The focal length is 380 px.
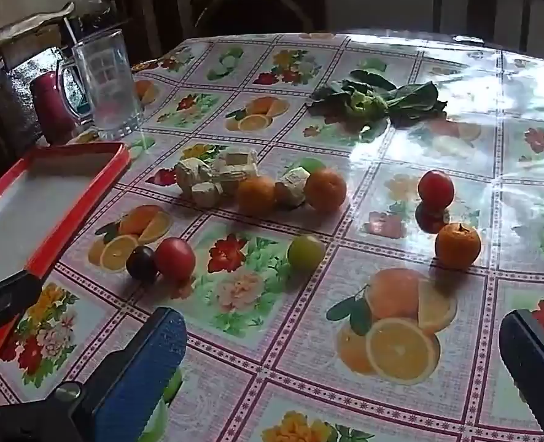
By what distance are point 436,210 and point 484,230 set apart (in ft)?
0.155

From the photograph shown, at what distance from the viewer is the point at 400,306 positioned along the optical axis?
238mm

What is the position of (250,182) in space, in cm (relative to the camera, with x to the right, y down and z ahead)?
(-1.9, -3.3, 32.9)

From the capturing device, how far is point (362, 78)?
47.1 cm

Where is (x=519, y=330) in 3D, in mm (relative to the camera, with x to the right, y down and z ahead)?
(66, 31, 83)

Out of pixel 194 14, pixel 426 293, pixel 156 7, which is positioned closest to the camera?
pixel 426 293

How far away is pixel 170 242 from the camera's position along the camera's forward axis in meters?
0.284

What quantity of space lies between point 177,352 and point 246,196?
0.227 metres

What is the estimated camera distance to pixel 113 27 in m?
1.449

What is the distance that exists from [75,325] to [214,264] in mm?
128

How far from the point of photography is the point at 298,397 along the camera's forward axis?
0.669 ft

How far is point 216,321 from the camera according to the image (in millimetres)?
256

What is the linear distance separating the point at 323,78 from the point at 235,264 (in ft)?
1.133

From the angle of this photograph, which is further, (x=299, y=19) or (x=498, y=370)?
(x=299, y=19)

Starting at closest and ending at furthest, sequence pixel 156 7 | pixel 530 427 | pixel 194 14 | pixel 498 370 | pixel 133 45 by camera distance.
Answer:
pixel 530 427, pixel 498 370, pixel 133 45, pixel 156 7, pixel 194 14

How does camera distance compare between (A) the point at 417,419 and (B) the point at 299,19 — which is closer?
(A) the point at 417,419

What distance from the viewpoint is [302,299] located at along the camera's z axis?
25.9 centimetres

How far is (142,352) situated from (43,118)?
0.711 m

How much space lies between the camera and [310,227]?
0.314 metres

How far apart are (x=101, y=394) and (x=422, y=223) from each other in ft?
0.915

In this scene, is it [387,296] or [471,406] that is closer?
[471,406]

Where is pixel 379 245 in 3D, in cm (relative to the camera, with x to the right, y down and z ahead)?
(8.3, 1.9, 28.5)

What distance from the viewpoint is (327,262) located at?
0.922ft
